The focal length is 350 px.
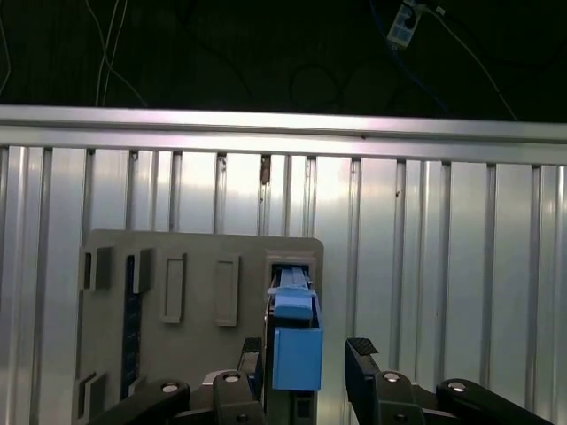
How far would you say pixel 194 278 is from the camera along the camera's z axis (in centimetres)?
30.3

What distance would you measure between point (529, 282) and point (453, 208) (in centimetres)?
9.4

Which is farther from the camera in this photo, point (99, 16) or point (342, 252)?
point (99, 16)

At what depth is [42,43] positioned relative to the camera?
1194mm

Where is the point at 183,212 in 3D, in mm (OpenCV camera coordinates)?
(-87, -3, 315)

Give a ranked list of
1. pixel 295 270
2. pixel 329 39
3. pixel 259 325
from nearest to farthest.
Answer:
pixel 295 270 < pixel 259 325 < pixel 329 39

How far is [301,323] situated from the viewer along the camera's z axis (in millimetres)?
157

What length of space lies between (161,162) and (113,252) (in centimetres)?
9.0

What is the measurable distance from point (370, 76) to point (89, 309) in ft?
3.60

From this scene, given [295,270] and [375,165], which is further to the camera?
[375,165]

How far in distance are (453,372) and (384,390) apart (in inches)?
9.78

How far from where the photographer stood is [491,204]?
31.1 centimetres

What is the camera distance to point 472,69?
1138 mm

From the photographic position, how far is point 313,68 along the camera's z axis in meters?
1.15

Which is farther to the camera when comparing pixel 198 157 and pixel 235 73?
pixel 235 73

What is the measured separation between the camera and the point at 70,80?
3.895 feet

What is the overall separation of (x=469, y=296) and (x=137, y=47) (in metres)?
1.26

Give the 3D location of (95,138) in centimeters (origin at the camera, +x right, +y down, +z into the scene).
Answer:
(-17.0, -7.1, 31.8)

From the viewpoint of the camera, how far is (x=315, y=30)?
3.776 feet

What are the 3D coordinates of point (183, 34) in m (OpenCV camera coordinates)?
(-0.327, -0.611, 1.169)

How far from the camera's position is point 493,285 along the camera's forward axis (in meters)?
0.31

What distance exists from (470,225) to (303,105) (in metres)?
0.92

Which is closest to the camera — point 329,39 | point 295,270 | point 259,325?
point 295,270
